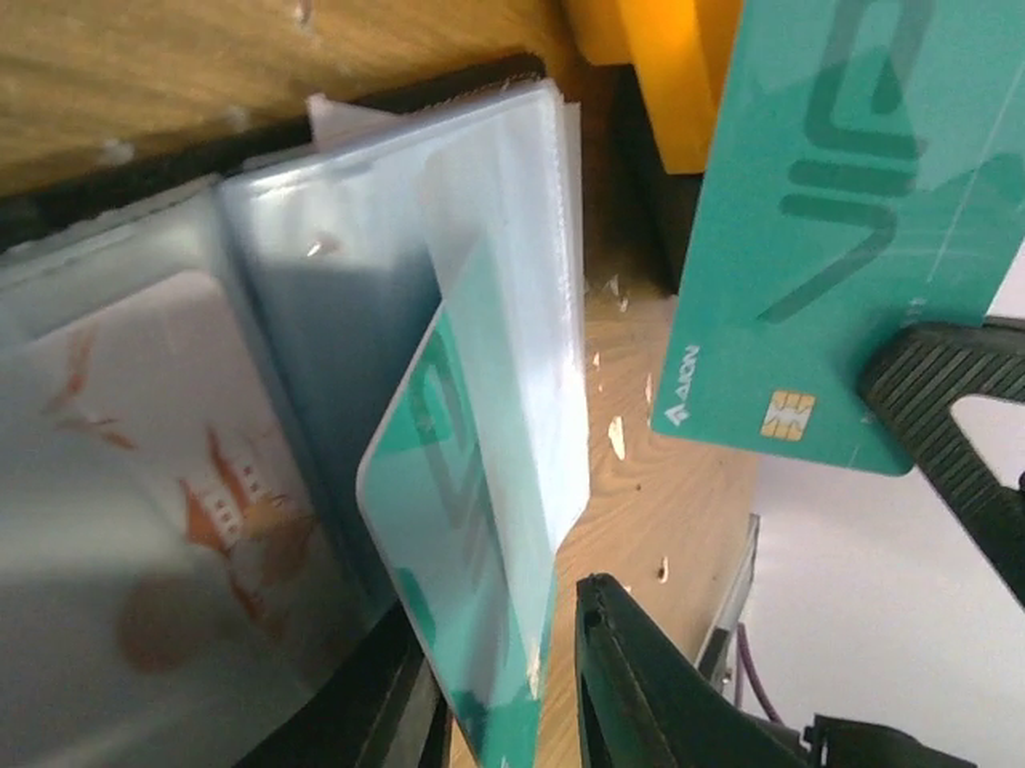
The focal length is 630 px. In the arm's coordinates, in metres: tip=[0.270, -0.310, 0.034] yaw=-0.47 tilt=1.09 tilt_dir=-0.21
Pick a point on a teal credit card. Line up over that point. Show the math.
Teal credit card: pixel (862, 207)
Going straight down, the gripper lands at: (497, 610)
Offset right in the picture ≈ 0.051 m
Offset up in the picture ≈ 0.061 m
Picture right, in the arm's axes = (cos(yaw), sin(yaw)) = (cos(-0.47), sin(-0.47)) = (0.892, -0.453)
Picture up, in the arm's axes = (-sin(yaw), cos(yaw)) = (0.453, 0.892)
Move = offset right × picture right + offset up × picture up = 0.051 × (0.892, -0.453) + 0.061 × (0.453, 0.892) = (0.073, 0.031) m
Target = tip + move = (0.270, -0.310) + (0.073, 0.031) = (0.343, -0.279) m
Distance to move = √(0.073² + 0.031²) = 0.079 m
Lined up already (within 0.02 m)? 0.079 ≥ 0.02, so no
